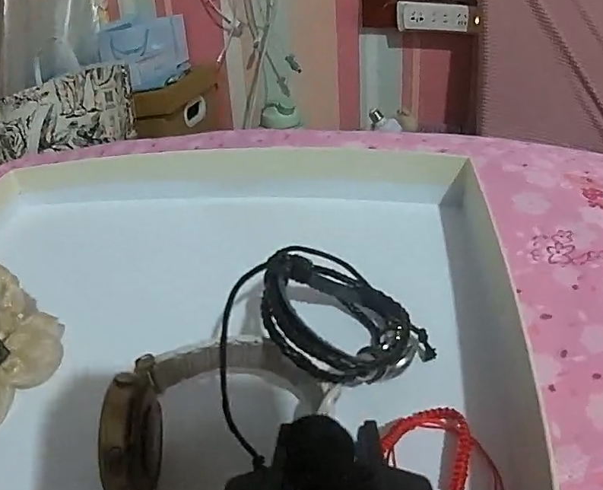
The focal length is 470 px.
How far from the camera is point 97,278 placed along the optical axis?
0.787 ft

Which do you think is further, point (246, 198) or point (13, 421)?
point (246, 198)

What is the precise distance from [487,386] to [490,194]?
157mm

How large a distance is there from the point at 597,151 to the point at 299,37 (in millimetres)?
657

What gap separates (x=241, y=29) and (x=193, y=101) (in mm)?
206

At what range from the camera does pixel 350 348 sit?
0.186 m

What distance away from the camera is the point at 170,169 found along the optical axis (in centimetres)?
29.5

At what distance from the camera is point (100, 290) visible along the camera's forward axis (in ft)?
0.756

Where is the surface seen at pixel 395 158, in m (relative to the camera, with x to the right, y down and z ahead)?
(0.054, -0.052, 0.270)

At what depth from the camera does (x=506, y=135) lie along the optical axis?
2.738 feet

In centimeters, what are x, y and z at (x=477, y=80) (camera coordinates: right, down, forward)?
(32.9, -32.4, 81.5)

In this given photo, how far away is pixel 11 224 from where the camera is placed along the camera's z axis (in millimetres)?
306

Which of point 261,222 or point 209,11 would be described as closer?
point 261,222

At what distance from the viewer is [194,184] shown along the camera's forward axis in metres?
0.297

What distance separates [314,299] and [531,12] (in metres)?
0.818

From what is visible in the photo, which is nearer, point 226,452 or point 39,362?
point 226,452

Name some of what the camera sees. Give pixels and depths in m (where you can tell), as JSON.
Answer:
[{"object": "black fuzzy hair tie", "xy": [326, 469]}, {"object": "red cord bracelet", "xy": [429, 438]}, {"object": "black cord bracelet", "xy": [337, 316]}, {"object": "tray", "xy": [505, 301], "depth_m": 0.163}, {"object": "watch", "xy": [132, 431], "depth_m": 0.117}]

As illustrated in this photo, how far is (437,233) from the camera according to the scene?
25.0 centimetres
